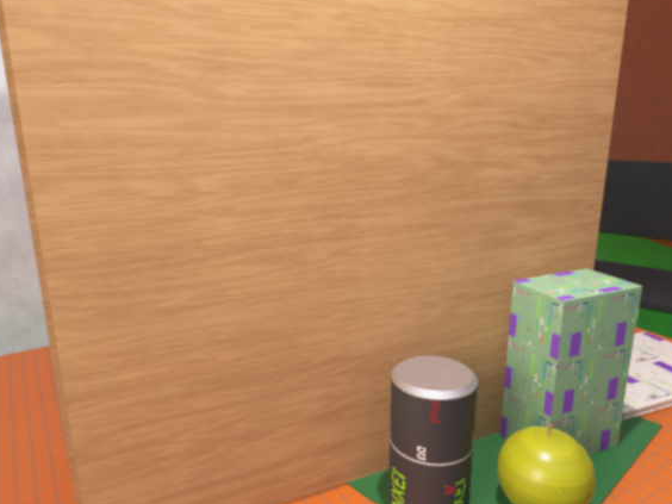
Let me know the depth of the can located at (x=431, y=441). (Unit: inches) Round it. Return JSON. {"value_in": 15}
Let me know the depth of the box located at (x=570, y=355). (Unit: inches) Round it. Return JSON. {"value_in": 18}
So how far away from us is the point at (x=4, y=398) in this picture? (Unit: inches) Round it. Return JSON. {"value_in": 24}
How much distance separates the camera from the point at (x=520, y=389)? (Unit: inches) Round it. Return JSON. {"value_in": 20}
Are the camera and the point at (x=491, y=163) separated by more than 10 inches? Return JSON. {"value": true}
How far is the point at (x=4, y=398) from the point at (x=449, y=176)? (Unit: inches) Round it. Return JSON. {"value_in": 22}
